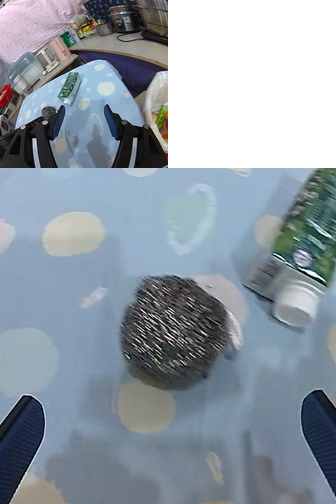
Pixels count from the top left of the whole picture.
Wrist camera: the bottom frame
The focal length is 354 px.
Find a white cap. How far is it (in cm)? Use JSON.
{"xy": [296, 303], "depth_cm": 20.8}
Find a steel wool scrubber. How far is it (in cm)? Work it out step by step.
Location: (172, 334)
Opposite edges: (126, 308), (218, 356)
Apparent size = √((218 - 126)² + (356 - 308)²) = 104 px
Real size ≈ 5.3 cm
Distance = focal length · real size / apparent size = 354 · 5.3 / 104 = 18.0 cm
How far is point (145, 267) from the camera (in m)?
0.245
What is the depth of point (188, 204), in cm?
27.7
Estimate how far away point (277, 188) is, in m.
0.297
